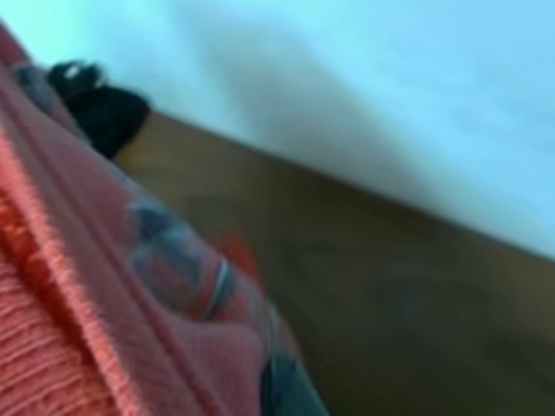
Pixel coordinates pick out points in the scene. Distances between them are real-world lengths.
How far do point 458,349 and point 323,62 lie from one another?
263 mm

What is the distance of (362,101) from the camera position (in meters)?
0.621

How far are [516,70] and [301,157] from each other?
0.251 m

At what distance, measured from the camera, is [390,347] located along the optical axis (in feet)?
1.849

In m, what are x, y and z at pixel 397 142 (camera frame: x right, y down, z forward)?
(0.105, -0.059, 0.628)

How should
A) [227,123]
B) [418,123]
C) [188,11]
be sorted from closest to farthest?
[418,123]
[188,11]
[227,123]

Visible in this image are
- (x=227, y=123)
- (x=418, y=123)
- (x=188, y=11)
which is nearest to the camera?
(x=418, y=123)

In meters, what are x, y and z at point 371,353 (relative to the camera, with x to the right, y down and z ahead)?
(0.072, 0.111, 0.560)

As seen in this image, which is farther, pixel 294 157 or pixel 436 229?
pixel 294 157

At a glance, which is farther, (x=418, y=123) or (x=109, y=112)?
(x=109, y=112)

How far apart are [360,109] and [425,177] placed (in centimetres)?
8.4

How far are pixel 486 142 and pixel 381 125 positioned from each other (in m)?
0.093

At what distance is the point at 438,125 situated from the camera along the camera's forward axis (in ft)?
1.938

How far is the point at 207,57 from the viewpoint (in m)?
0.697

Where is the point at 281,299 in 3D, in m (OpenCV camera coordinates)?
(0.003, 0.075, 0.601)

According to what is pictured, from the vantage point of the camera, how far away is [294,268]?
62.4cm

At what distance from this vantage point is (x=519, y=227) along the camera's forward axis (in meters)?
0.615

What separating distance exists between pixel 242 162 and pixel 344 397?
281mm

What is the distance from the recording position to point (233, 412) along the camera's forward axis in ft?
0.257

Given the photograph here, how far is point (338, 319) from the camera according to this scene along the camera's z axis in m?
0.584

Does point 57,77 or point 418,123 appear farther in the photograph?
point 57,77

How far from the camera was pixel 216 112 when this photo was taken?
2.439ft

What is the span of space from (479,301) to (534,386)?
0.081 m
